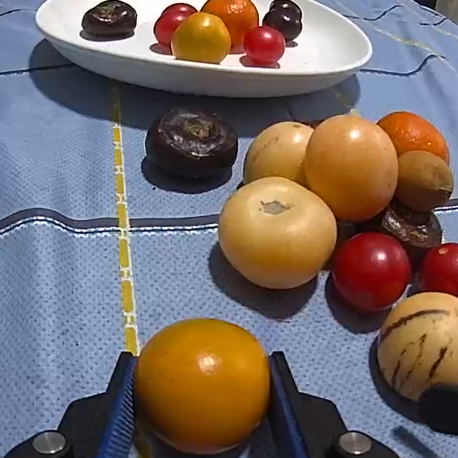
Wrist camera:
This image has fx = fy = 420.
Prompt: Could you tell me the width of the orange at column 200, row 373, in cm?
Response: about 3.5 centimetres

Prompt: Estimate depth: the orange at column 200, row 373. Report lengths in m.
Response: about 0.096 metres

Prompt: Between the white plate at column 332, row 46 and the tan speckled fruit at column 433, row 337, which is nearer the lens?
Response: the tan speckled fruit

